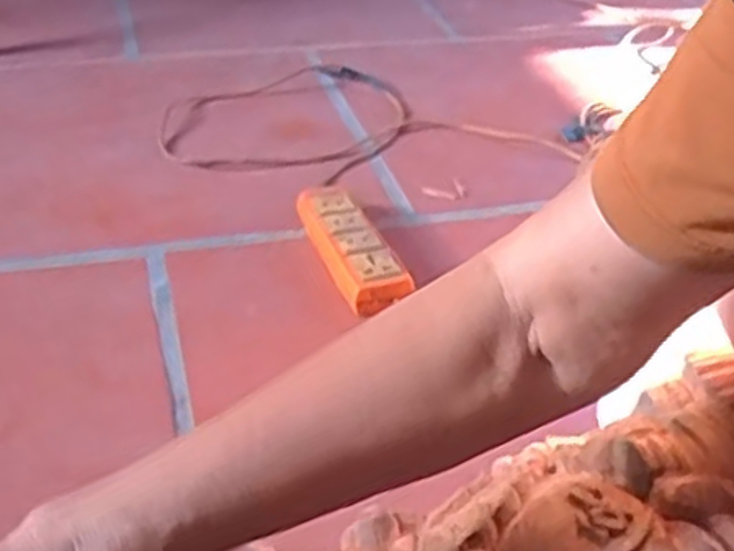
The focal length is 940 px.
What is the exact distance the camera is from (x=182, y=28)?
1.546 metres

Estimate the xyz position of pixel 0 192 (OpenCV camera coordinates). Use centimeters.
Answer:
(-40.0, -9.1, 101.8)

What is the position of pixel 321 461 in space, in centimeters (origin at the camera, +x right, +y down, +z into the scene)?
(-1.8, 7.2, 36.4)

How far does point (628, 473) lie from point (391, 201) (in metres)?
0.643

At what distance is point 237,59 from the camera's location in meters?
1.433

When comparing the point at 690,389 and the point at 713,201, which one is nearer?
the point at 713,201

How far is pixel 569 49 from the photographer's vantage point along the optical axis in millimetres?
1506

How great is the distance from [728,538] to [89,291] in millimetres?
656

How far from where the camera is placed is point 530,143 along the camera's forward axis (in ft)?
3.945

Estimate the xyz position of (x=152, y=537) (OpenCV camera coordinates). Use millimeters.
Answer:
(-76, 93, 336)

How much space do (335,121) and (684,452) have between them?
83.3 cm

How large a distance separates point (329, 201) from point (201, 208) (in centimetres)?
16.0

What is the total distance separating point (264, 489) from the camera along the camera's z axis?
356 millimetres

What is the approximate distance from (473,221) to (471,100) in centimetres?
30.9

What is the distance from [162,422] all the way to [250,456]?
0.444 meters

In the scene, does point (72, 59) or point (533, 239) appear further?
point (72, 59)

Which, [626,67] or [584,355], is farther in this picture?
[626,67]

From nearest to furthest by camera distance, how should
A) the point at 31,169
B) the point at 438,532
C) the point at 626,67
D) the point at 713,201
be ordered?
1. the point at 713,201
2. the point at 438,532
3. the point at 31,169
4. the point at 626,67

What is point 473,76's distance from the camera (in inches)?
54.48

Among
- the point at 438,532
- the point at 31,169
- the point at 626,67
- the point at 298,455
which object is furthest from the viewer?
the point at 626,67

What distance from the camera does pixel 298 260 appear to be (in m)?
0.957

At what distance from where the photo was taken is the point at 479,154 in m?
1.169

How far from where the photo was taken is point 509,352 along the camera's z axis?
1.255ft
